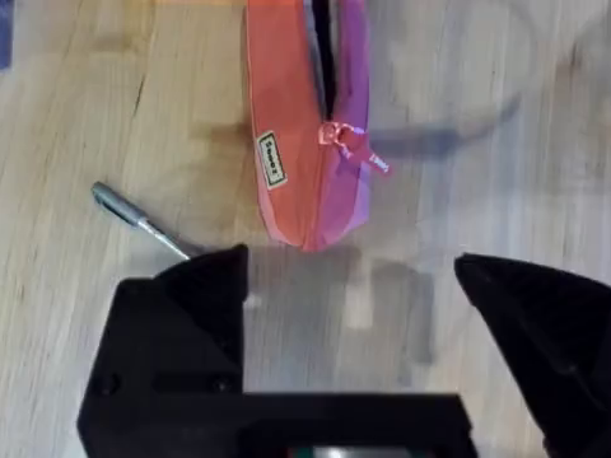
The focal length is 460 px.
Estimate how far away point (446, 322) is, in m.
0.340
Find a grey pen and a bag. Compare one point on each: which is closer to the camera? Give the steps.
Grey pen: pixel (108, 199), depth ≈ 34.6 cm
Bag: pixel (316, 163), depth ≈ 26.5 cm
Compare the depths: 26.5 < 34.6
Answer: bag
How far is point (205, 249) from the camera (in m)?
0.349
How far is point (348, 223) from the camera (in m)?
0.319
